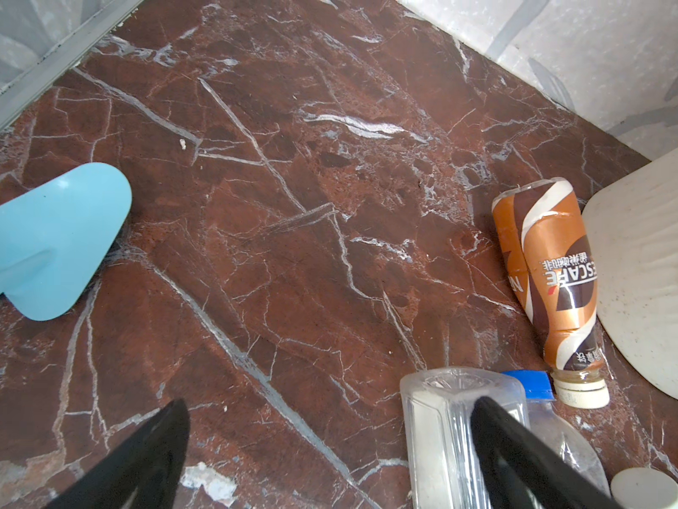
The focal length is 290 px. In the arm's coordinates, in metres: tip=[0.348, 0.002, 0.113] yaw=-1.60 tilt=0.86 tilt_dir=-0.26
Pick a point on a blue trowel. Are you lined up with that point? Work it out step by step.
Blue trowel: at (36, 244)
Spot straight below the gripper: (286, 394)
Error right in the image ≈ -0.151 m
Error up in the image ≈ 0.080 m
Image right, in the arm's axes = (cos(yaw), sin(yaw)) = (cos(-1.60), sin(-1.60)) = (-0.029, -1.000)
Image up, in the arm's axes = (-sin(yaw), cos(yaw)) = (1.000, -0.029)
Move = error right × image right + error up × image up = -0.151 × (-0.029, -1.000) + 0.080 × (1.000, -0.029) = (0.084, 0.149) m
Goal = tip + move = (0.348, 0.002) + (0.084, 0.149) = (0.432, 0.151) m
Length of the move = √(0.084² + 0.149²) = 0.171 m
Lined up (within 0.02 m)? 0.171 ≥ 0.02, so no
